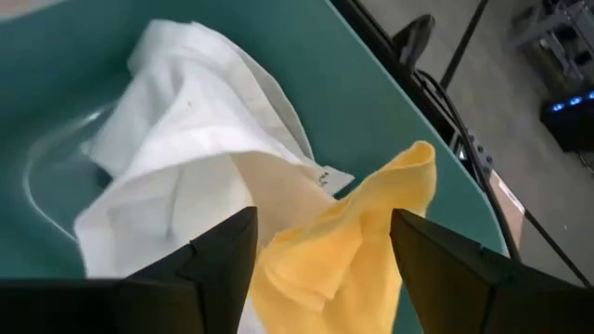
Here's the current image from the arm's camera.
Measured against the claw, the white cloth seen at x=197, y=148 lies left.
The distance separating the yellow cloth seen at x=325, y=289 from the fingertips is 38 millimeters.
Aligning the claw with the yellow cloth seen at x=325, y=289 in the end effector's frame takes 2 millimeters to the right and 37 millimeters down.
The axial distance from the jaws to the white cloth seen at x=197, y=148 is 17 millimeters.
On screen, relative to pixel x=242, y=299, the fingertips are higher.
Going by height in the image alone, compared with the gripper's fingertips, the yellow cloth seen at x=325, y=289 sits lower.
